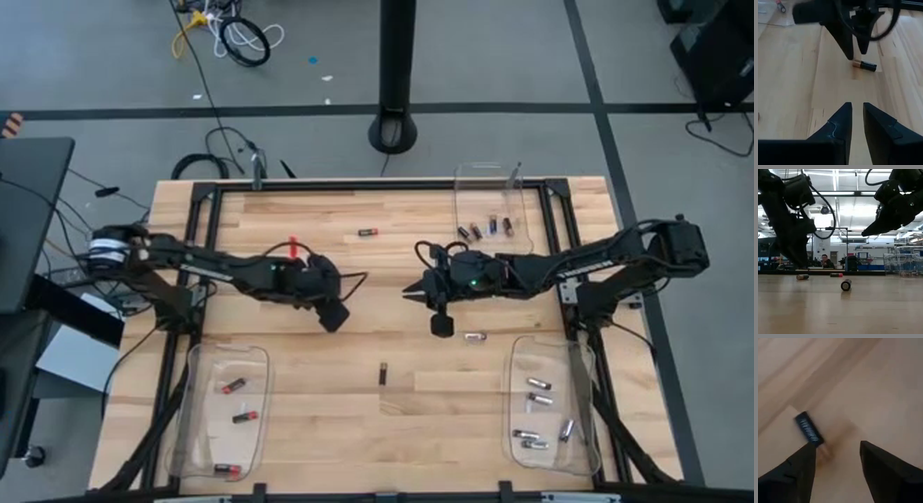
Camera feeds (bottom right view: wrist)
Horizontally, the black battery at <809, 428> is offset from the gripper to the left.
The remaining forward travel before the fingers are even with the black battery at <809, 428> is 2.1 centimeters.
